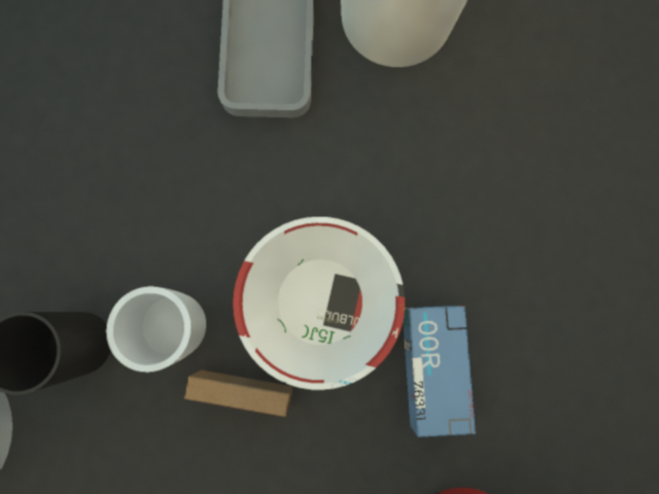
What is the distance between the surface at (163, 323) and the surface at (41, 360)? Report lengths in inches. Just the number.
3

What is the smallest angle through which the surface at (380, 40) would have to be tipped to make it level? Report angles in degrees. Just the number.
88

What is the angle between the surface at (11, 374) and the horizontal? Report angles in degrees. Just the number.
89

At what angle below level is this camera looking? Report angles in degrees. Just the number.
83

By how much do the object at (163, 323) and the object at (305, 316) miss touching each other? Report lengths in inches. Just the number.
1

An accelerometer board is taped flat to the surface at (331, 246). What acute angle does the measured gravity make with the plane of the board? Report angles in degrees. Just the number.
27

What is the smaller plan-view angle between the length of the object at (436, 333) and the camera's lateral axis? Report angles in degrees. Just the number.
87

